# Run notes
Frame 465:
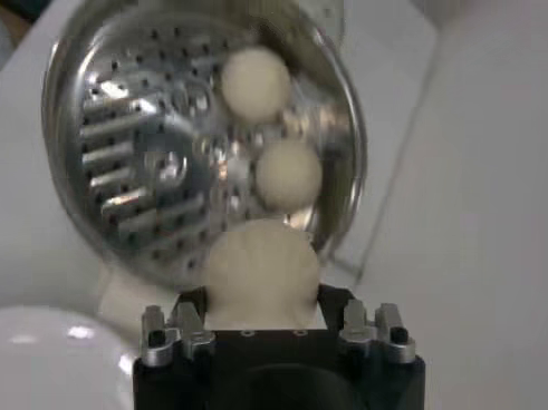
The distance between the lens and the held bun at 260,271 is 21.8 cm.
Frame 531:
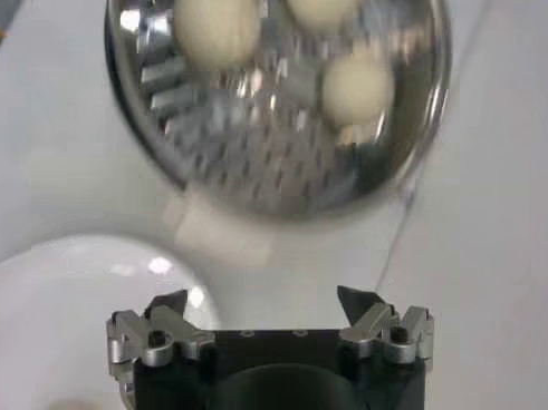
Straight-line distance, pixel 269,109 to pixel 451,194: 41.0 cm.
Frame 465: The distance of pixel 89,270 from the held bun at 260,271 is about 32.2 cm.
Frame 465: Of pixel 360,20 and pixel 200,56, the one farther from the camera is pixel 360,20.
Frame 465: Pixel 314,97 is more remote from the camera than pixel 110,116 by 7.8 cm.
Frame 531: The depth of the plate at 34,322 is 39.0 cm.
